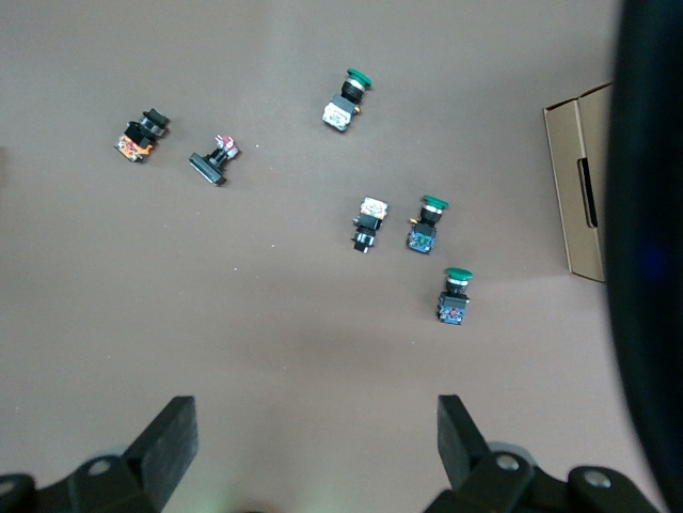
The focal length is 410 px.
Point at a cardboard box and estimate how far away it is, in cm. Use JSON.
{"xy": [574, 122], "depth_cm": 51.7}
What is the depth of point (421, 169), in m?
0.594
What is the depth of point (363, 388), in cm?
64.5
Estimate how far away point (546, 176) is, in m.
0.591
